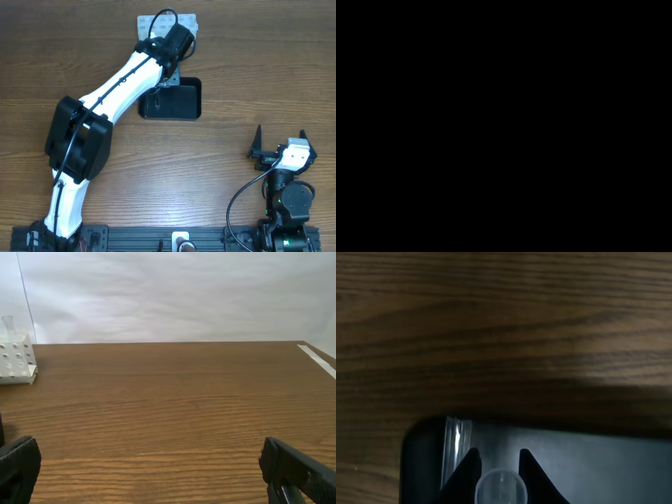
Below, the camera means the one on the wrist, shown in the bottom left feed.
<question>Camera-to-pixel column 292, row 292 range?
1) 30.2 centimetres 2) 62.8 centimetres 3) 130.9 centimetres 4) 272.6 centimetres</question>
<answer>2) 62.8 centimetres</answer>
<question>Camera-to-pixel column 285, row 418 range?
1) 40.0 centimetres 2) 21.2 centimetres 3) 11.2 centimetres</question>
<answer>1) 40.0 centimetres</answer>
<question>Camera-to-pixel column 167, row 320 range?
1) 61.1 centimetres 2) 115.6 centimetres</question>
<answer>1) 61.1 centimetres</answer>
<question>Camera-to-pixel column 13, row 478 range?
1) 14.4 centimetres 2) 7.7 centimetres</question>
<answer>2) 7.7 centimetres</answer>
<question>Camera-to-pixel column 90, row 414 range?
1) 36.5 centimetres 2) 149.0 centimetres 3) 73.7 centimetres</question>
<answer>1) 36.5 centimetres</answer>
